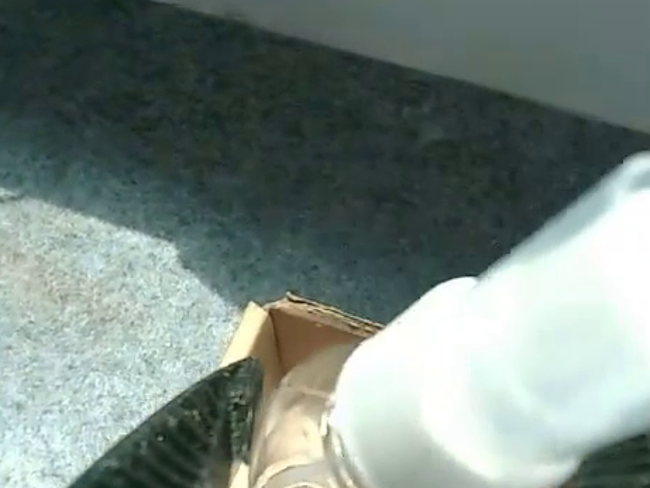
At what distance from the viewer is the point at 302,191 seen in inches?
8.95

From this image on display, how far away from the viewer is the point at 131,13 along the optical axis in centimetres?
27.7

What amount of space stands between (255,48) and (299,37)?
0.020 metres

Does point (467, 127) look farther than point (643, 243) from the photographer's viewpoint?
Yes

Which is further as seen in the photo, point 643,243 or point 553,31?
point 553,31

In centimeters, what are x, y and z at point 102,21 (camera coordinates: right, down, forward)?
(-9.5, -9.4, 27.3)

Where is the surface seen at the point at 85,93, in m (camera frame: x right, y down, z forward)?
(-0.093, -0.059, 0.249)

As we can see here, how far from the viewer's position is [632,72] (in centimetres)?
23.4

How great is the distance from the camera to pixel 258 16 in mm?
271

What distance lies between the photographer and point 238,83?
256 millimetres

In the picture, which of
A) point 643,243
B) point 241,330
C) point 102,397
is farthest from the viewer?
point 102,397

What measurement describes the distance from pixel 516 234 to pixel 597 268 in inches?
5.98

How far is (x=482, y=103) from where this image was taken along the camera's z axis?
254 millimetres

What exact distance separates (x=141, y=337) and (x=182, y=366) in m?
0.016

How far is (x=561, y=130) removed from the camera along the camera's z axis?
0.814ft

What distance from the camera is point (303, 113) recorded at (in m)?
0.248

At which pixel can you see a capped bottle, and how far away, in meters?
[532, 340], 0.077 meters

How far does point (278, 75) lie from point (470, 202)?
0.094m
